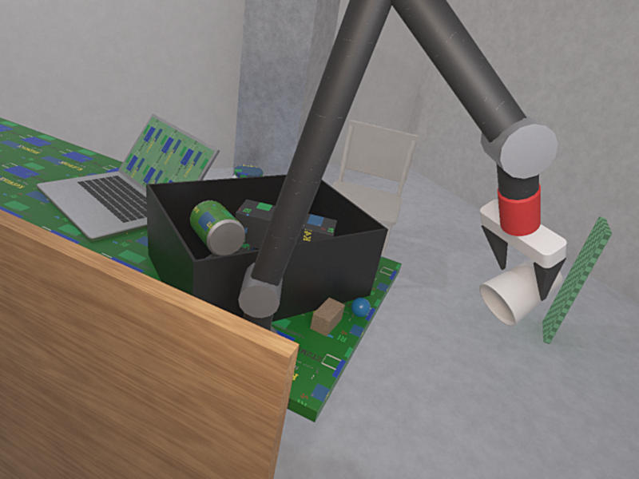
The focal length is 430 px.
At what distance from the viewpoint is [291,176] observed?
1.925 feet

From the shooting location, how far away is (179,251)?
2.408 feet

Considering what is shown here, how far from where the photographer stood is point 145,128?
127.4 cm

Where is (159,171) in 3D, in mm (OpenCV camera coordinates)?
(-439, -187, 1191)

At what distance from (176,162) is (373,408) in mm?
1290

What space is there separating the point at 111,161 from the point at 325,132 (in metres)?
1.05

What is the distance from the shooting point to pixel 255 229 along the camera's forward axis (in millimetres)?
868

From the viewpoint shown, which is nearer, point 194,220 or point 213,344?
point 213,344

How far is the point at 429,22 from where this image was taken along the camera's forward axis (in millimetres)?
471

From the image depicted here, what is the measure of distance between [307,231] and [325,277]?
0.10m

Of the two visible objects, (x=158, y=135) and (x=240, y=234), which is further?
(x=158, y=135)

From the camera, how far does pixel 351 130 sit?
2.61 metres

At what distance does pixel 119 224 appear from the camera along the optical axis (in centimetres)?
102.7

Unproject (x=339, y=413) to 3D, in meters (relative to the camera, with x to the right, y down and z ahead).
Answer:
(0.080, 0.713, 1.783)

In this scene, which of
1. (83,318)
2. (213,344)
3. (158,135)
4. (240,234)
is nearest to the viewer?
(213,344)

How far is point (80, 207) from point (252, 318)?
63.5 centimetres

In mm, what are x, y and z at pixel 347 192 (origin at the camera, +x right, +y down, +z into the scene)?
(167, -283, 2629)

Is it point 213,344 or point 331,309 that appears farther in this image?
point 331,309

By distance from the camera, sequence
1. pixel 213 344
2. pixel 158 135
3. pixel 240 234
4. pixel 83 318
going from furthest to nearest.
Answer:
pixel 158 135 → pixel 240 234 → pixel 83 318 → pixel 213 344

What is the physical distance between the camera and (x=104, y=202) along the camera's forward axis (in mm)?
1105

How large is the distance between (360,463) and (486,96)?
1494mm

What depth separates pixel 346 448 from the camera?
164.9 centimetres

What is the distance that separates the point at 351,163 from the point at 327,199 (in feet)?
5.63
